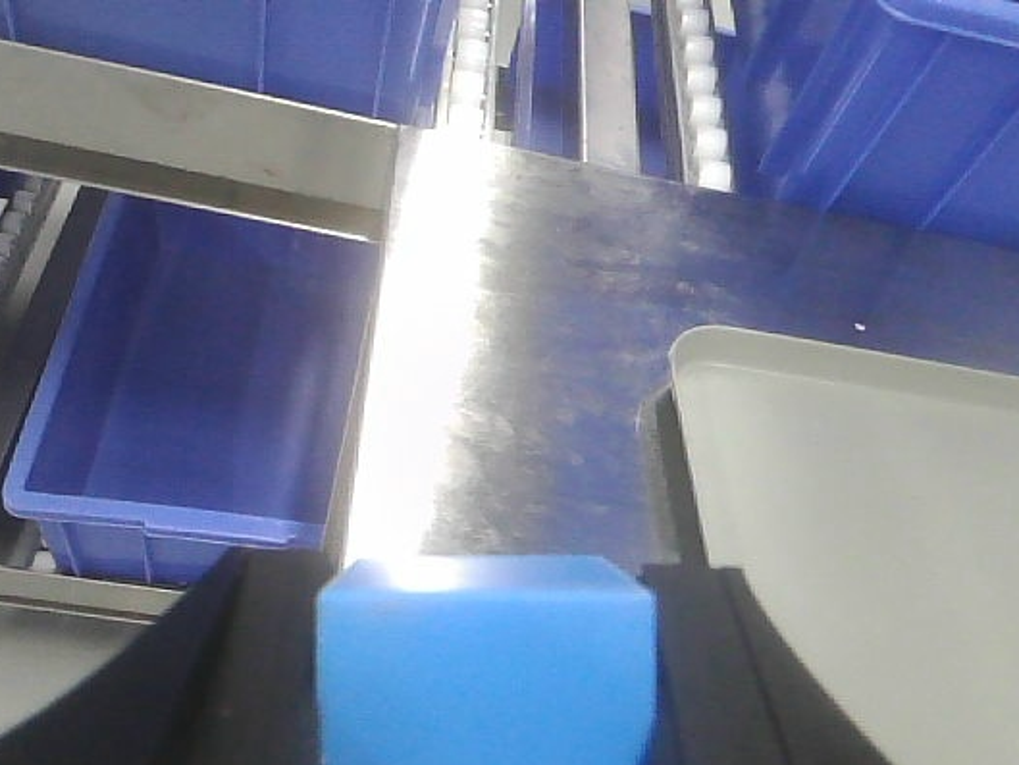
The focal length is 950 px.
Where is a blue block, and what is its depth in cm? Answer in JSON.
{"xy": [486, 685], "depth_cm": 9.3}
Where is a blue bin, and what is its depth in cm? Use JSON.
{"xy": [182, 434], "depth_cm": 100.9}
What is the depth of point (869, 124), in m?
0.505
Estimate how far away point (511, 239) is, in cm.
47.6
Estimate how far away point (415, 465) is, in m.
0.373
